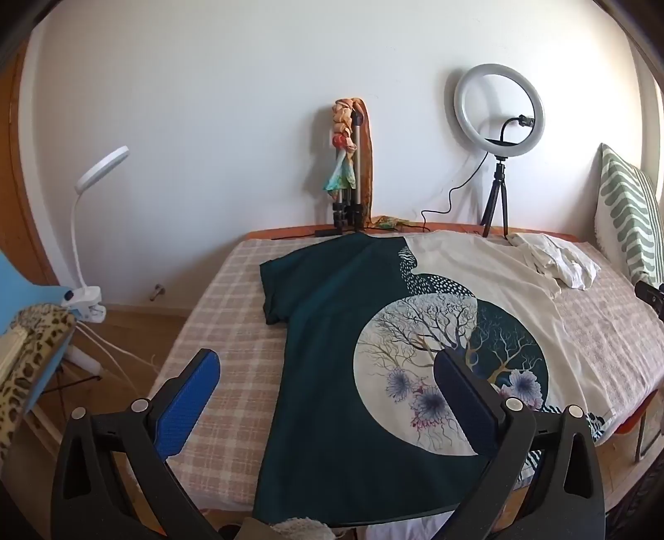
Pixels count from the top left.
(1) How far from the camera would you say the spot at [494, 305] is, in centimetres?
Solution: I'd estimate 37.0 cm.
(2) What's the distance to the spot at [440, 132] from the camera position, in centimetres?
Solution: It's roughly 55.5 cm from the lens.
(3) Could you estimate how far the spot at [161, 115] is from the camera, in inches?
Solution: Looks like 20.6 in.
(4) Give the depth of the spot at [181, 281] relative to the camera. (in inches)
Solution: Close to 32.9 in.
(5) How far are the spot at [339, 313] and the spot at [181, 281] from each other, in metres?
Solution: I get 0.730 m.
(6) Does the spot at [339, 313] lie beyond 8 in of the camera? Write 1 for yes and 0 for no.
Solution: 1
